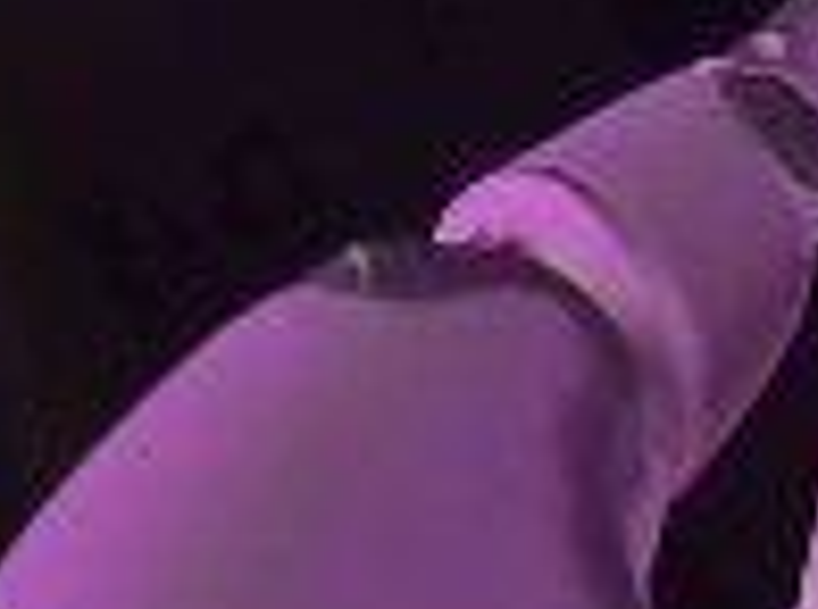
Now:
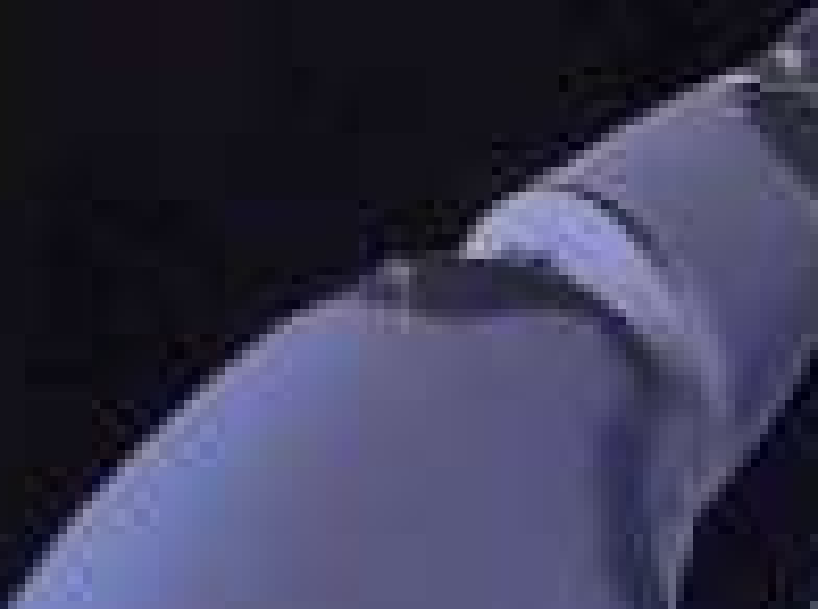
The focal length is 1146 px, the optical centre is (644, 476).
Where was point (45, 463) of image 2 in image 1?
[121, 378]
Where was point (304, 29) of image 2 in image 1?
out of view
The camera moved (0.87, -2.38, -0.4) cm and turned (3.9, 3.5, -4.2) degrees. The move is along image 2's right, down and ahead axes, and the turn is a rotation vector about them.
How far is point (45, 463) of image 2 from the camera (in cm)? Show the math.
Same point in image 1: (121, 378)
Lens distortion: too large to triangulate
Estimated depth ≈ 67.8 cm
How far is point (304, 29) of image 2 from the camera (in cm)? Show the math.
Same point in image 1: out of view, so can't triangulate
Estimated depth ≈ 69.4 cm
